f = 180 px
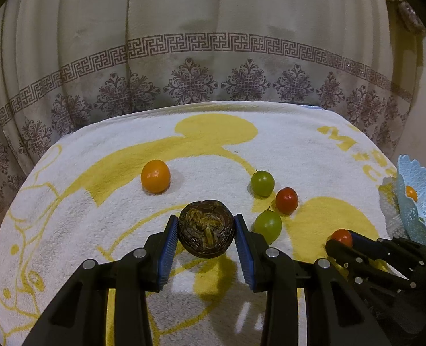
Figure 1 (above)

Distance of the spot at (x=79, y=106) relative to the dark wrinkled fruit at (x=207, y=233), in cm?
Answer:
Approximately 50.5 centimeters
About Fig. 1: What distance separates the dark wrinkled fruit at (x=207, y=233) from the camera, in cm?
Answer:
Approximately 10.0 centimeters
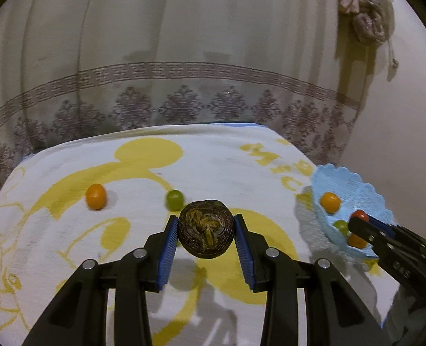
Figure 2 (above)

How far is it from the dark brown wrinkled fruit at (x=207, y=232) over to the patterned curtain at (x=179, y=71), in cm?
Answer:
Approximately 46.3 centimeters
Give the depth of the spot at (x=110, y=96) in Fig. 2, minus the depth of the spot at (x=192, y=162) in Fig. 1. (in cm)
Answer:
14.1 centimeters
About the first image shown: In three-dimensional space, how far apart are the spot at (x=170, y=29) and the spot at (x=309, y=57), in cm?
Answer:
Approximately 39.4 centimeters
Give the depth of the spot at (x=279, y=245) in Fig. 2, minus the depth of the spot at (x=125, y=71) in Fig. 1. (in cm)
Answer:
-12.6 centimeters
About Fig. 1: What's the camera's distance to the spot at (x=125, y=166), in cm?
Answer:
Approximately 23.3 centimeters
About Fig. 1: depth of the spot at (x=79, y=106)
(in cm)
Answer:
Approximately 36.3 centimeters
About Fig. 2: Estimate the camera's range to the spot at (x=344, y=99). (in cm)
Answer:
Approximately 71.0 centimeters
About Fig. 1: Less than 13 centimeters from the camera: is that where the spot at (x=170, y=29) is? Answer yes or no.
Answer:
No
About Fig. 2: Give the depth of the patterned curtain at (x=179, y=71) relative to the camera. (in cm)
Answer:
Approximately 42.5 centimeters
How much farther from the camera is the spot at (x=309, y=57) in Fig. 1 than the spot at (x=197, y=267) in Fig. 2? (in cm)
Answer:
18.7 centimeters
